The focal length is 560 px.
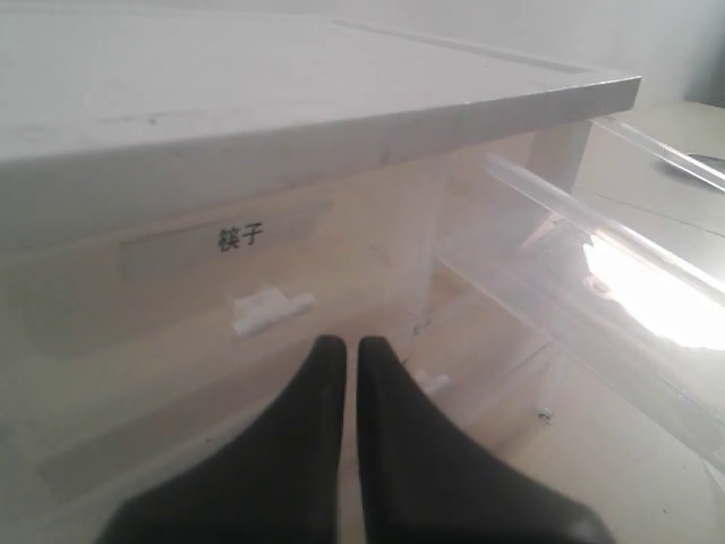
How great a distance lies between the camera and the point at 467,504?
55 millimetres

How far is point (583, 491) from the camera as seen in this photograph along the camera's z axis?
0.336 m

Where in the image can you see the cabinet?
[284, 102]

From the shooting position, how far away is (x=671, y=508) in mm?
330

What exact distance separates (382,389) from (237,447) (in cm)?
2.6

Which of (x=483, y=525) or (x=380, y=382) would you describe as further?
(x=380, y=382)

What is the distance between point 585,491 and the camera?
336mm

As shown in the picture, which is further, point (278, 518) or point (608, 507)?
point (608, 507)

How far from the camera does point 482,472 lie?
0.211 feet

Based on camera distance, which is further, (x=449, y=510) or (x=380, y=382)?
(x=380, y=382)

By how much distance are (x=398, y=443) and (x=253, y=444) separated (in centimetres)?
1.9

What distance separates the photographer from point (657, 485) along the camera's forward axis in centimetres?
34.5

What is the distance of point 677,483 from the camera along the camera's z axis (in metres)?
0.347

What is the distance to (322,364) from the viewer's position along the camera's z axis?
9.9cm

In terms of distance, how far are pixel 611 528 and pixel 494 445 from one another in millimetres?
77

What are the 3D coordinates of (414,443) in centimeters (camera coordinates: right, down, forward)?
(0.7, 2.5, 7.2)

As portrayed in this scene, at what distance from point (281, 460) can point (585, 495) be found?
1.067ft

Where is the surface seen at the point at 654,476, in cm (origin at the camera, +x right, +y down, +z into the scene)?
(18.3, 14.3, 35.1)
